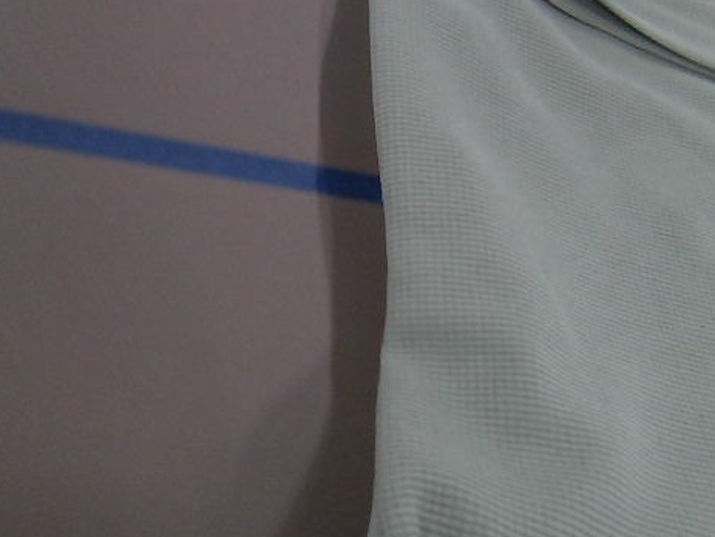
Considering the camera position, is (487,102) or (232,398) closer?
(232,398)

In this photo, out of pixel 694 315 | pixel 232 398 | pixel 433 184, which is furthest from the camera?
pixel 694 315

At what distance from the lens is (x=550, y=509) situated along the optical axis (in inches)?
6.85

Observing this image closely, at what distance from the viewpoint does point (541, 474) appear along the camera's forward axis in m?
0.180

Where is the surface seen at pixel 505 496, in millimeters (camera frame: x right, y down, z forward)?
(36, 55, 172)

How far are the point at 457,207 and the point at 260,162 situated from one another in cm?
6.2

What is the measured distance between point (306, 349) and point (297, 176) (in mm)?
56

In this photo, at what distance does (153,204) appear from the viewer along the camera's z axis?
0.680 ft

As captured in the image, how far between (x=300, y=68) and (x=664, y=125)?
140 mm

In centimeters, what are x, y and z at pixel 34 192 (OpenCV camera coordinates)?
(-8.8, -2.1, 19.9)

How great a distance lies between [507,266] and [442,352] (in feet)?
0.113

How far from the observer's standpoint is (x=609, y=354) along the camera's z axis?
0.724 feet

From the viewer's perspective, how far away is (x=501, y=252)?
0.683 feet

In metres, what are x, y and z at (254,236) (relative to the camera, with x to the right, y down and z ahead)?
(-0.030, -0.009, 0.212)

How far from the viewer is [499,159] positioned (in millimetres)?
239

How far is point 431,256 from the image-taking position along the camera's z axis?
0.667 feet

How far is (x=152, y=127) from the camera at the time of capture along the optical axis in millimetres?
217

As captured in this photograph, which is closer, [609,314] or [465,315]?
[465,315]

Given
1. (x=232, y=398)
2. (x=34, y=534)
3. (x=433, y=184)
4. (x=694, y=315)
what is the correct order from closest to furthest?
(x=34, y=534), (x=232, y=398), (x=433, y=184), (x=694, y=315)

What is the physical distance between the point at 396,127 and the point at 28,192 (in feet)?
0.357

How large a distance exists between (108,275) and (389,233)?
0.256 feet

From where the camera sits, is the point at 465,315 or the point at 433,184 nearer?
the point at 465,315

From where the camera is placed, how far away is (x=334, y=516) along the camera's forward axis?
0.604 ft
